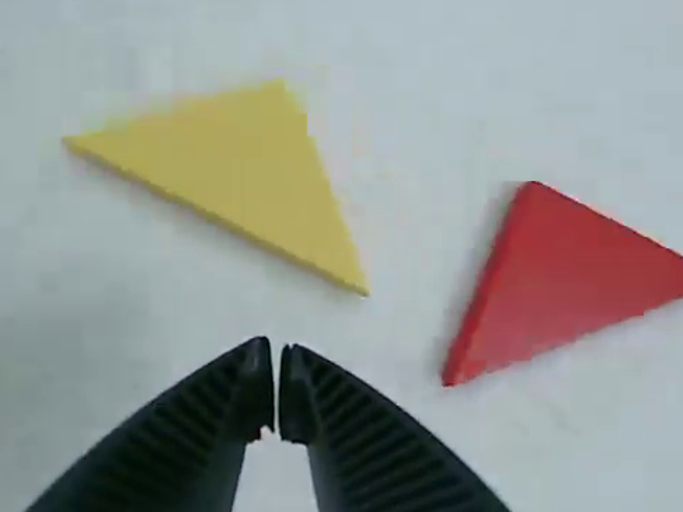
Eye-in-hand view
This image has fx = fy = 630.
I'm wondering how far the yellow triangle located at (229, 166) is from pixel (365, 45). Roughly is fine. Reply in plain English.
Pixel (365, 45) and the yellow triangle located at (229, 166) are 60 mm apart.

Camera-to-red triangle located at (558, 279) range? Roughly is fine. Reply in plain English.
The estimated depth of the red triangle located at (558, 279) from the camera is 190 mm.

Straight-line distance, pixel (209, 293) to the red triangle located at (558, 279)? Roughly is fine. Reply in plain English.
Measured point to point, pixel (209, 293) and the red triangle located at (558, 279) are 104 mm apart.

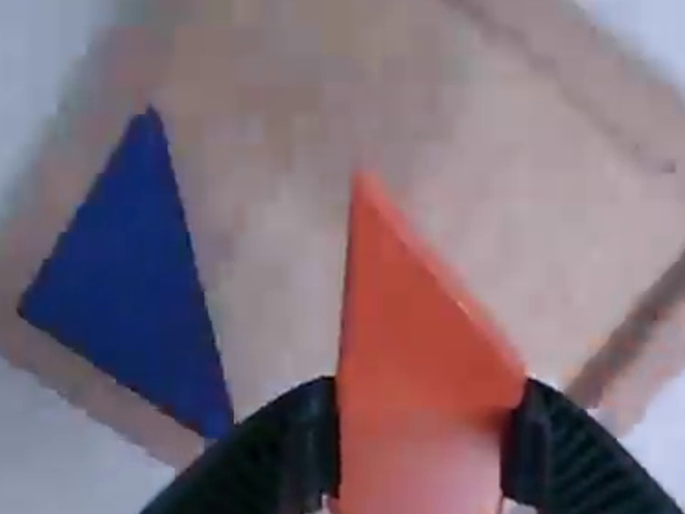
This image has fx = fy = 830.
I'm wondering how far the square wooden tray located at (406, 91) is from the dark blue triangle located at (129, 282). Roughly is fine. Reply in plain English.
The dark blue triangle located at (129, 282) and the square wooden tray located at (406, 91) are 65 mm apart.

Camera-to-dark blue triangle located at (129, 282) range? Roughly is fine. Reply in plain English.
The estimated depth of the dark blue triangle located at (129, 282) from the camera is 168 mm.

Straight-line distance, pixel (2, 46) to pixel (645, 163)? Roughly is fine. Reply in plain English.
Measured point to point, pixel (2, 46) and pixel (645, 163) are 119 mm apart.

